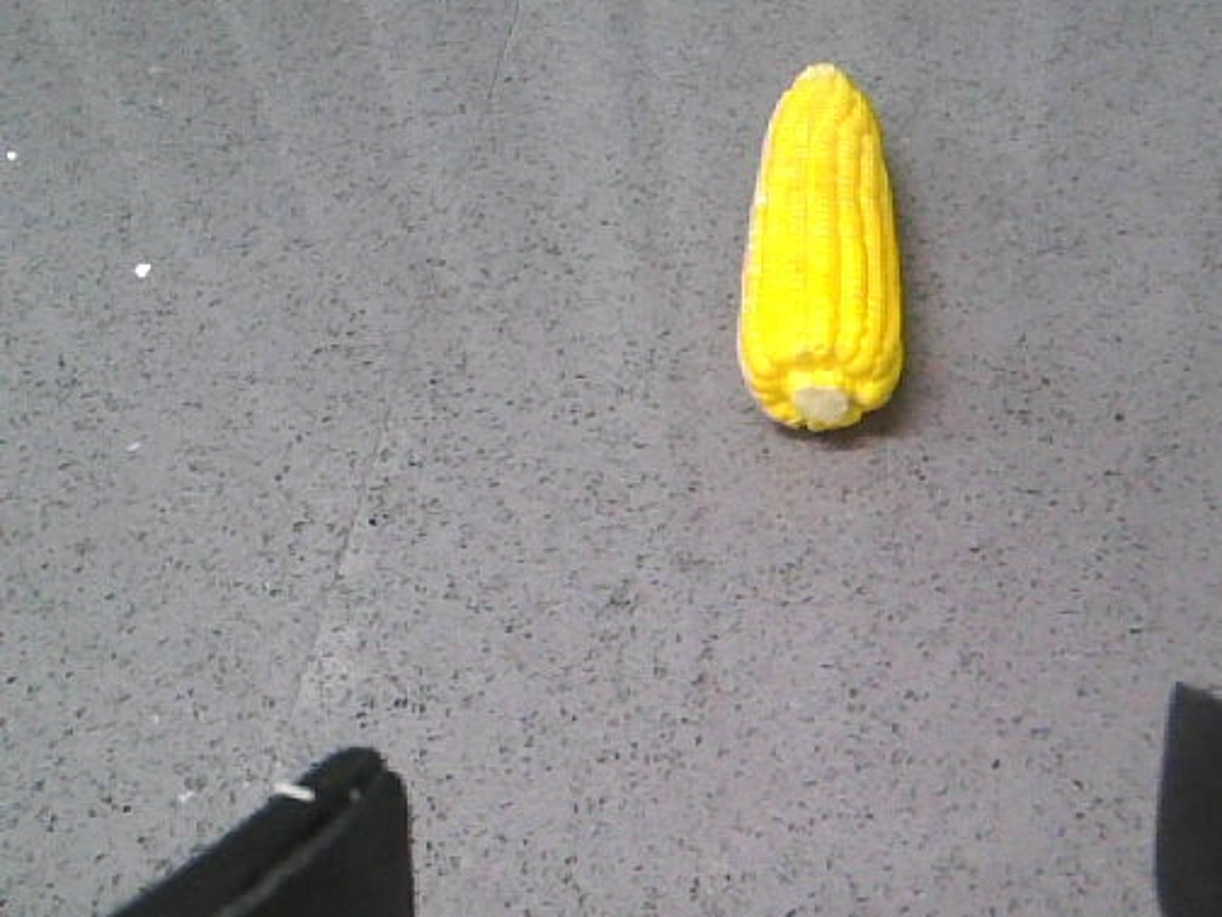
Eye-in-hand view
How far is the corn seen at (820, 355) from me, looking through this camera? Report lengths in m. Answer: Approx. 0.349 metres
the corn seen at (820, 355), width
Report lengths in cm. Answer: Approx. 4.8 centimetres
